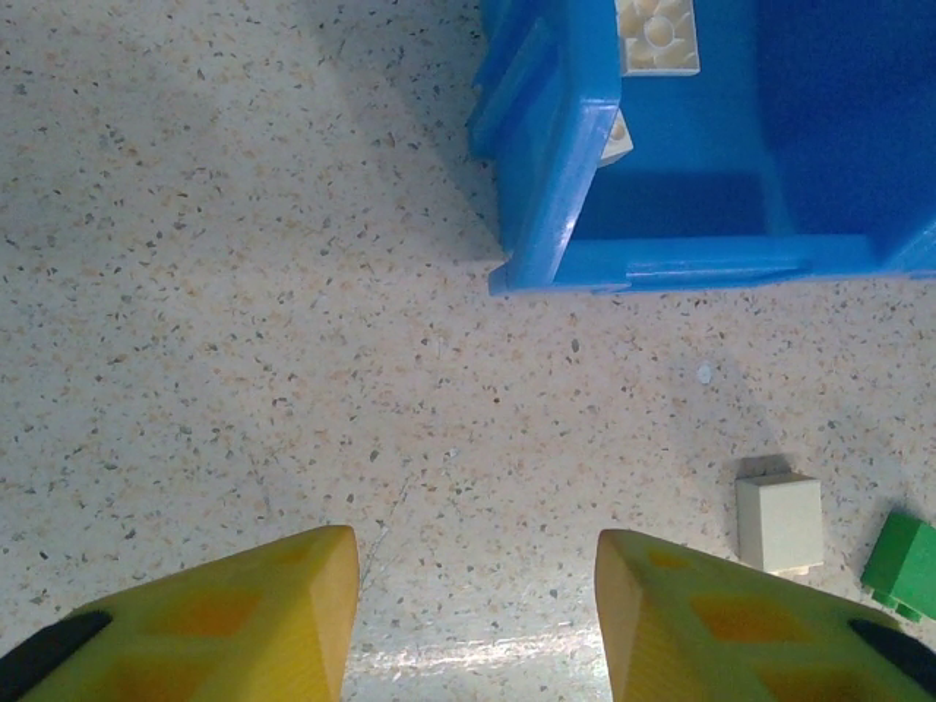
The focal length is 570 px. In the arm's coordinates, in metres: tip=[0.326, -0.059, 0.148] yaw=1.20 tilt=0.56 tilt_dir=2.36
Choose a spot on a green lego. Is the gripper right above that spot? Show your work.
Green lego: pixel (898, 576)
Where the gripper would land: (393, 450)
Offset right in the picture ≈ 0.230 m
Offset up in the picture ≈ -0.063 m
Picture right, in the arm's axes = (cos(yaw), sin(yaw)) = (cos(1.20), sin(1.20)) = (0.362, 0.932)
Picture up, in the arm's axes = (-sin(yaw), cos(yaw)) = (-0.932, 0.362)
Move = offset right × picture right + offset up × picture up = 0.230 × (0.362, 0.932) + (-0.063) × (-0.932, 0.362) = (0.142, 0.192) m
Goal = tip + move = (0.326, -0.059) + (0.142, 0.192) = (0.468, 0.133) m
Length of the move = √(0.142² + 0.192²) = 0.239 m
Lined up (within 0.02 m)? 0.239 ≥ 0.02, so no
